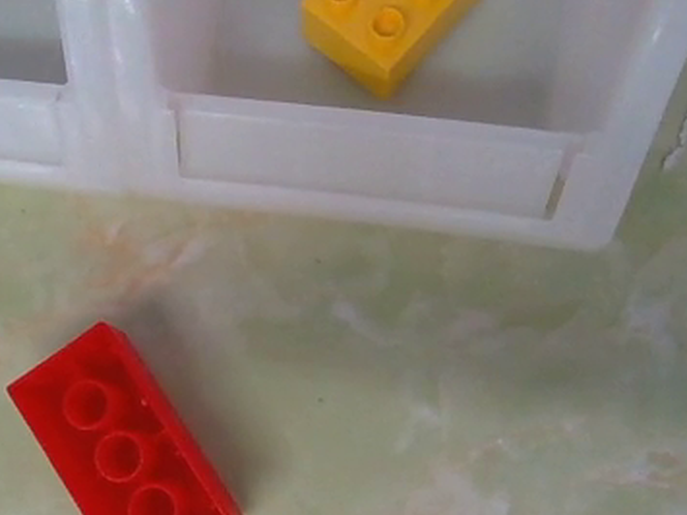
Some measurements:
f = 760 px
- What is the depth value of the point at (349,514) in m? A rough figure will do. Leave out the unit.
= 0.20
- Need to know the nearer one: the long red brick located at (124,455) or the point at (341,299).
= long red brick located at (124,455)
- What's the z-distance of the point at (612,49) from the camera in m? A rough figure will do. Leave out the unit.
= 0.17
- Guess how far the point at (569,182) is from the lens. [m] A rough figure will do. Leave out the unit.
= 0.18
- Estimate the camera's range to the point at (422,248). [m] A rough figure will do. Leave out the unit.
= 0.22
